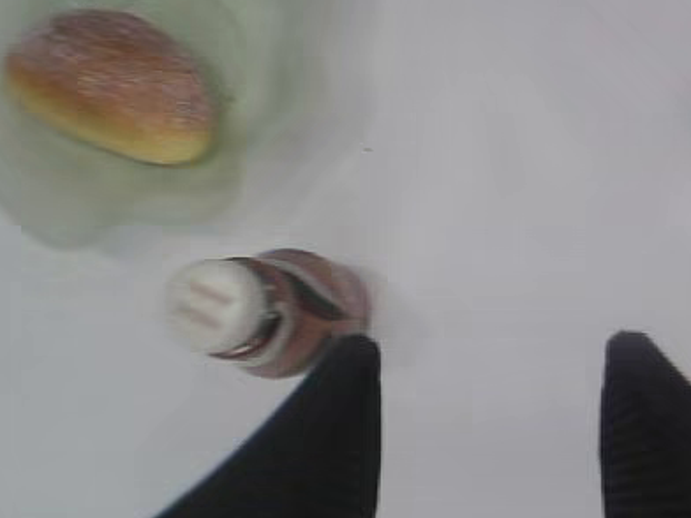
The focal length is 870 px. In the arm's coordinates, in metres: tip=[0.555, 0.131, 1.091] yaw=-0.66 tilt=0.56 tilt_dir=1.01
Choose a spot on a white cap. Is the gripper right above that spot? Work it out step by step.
White cap: pixel (215, 298)
Spot straight below the gripper: (518, 352)
Gap right in the picture ≈ -0.101 m
Gap up in the picture ≈ 0.021 m
Picture right, in the arm's axes = (cos(yaw), sin(yaw)) = (cos(-0.66), sin(-0.66)) = (0.790, -0.613)
Picture up, in the arm's axes = (-sin(yaw), cos(yaw)) = (0.613, 0.790)
Move = gap right × picture right + gap up × picture up = -0.101 × (0.790, -0.613) + 0.021 × (0.613, 0.790) = (-0.067, 0.079) m
New position = tip + move = (0.555, 0.131) + (-0.067, 0.079) = (0.488, 0.210) m
Length of the move = √((-0.067)² + 0.079²) = 0.104 m
Lined up (within 0.02 m)? 0.104 ≥ 0.02, so no
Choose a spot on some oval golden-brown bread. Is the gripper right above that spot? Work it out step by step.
Oval golden-brown bread: pixel (103, 74)
Spot straight below the gripper: (518, 352)
Gap right in the picture ≈ -0.202 m
Gap up in the picture ≈ 0.133 m
Picture right, in the arm's axes = (cos(yaw), sin(yaw)) = (cos(-0.66), sin(-0.66)) = (0.790, -0.613)
Picture up, in the arm's axes = (-sin(yaw), cos(yaw)) = (0.613, 0.790)
Move = gap right × picture right + gap up × picture up = -0.202 × (0.790, -0.613) + 0.133 × (0.613, 0.790) = (-0.078, 0.229) m
New position = tip + move = (0.555, 0.131) + (-0.078, 0.229) = (0.477, 0.360) m
Length of the move = √((-0.078)² + 0.229²) = 0.242 m
Lined up (within 0.02 m)? 0.242 ≥ 0.02, so no
